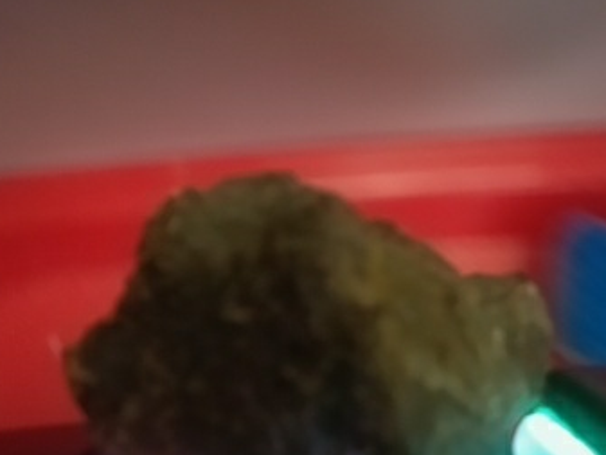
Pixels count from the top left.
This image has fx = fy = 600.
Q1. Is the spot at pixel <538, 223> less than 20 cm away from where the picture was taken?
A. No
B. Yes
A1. B

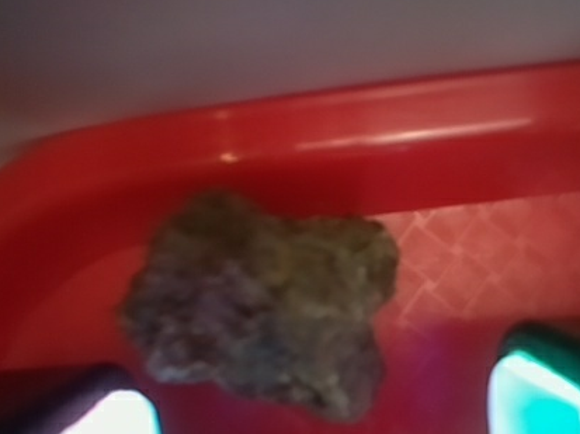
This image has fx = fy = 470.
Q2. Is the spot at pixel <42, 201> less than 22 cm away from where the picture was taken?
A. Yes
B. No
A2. A

